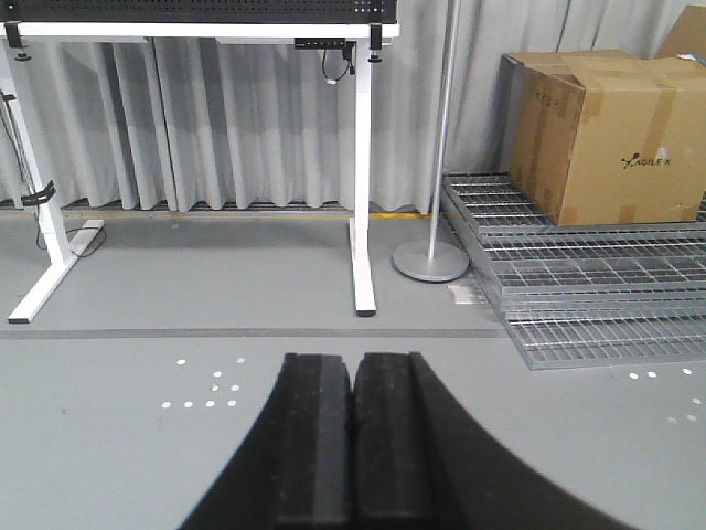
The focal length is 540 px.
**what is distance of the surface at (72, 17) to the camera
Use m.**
about 1.33 m

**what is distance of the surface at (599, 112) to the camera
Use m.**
about 1.63 m

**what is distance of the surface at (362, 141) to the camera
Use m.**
about 1.74 m

